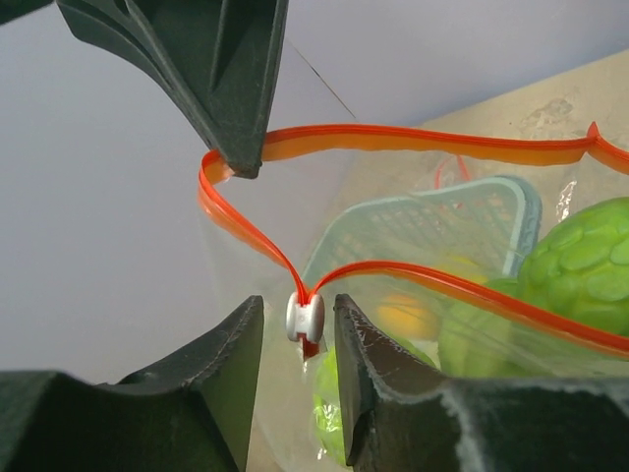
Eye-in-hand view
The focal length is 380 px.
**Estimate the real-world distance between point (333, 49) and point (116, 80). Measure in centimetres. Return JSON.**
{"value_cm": 48.6}

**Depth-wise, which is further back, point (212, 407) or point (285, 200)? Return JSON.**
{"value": "point (285, 200)"}

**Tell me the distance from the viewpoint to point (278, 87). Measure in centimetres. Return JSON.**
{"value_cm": 92.1}

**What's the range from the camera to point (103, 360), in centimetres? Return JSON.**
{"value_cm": 66.0}

